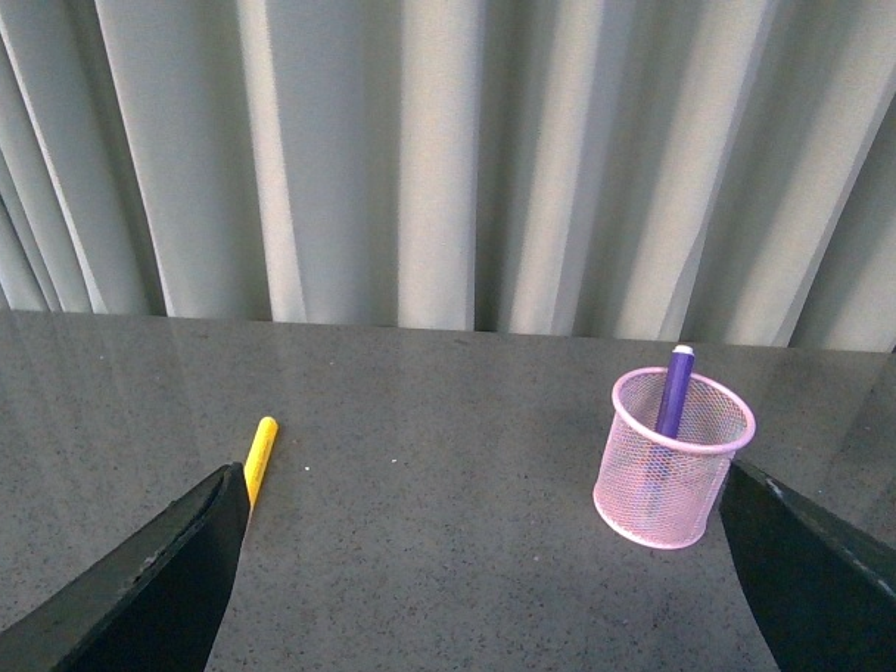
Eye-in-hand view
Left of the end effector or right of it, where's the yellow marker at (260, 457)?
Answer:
Left.
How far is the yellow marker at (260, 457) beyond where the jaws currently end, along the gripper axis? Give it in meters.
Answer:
Roughly 0.282 meters.
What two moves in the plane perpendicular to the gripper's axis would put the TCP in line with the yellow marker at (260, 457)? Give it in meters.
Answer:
0.136 meters to the left, 0.223 meters down.
